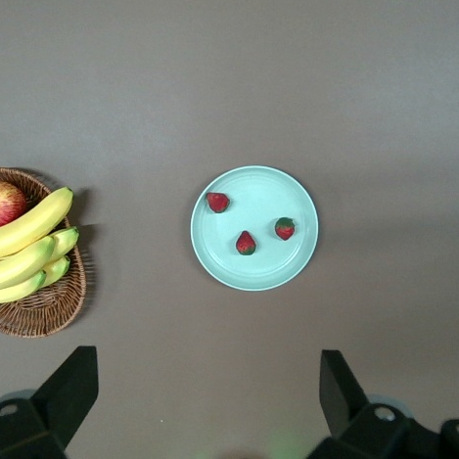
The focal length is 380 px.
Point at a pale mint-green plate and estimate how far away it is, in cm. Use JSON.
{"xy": [263, 194], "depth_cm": 60.3}
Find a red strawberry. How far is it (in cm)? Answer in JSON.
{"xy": [246, 246], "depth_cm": 58.9}
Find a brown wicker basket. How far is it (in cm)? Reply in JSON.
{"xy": [44, 312], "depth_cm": 63.1}
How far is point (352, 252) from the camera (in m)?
0.627
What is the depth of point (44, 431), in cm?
9.4
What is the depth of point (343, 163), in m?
0.599
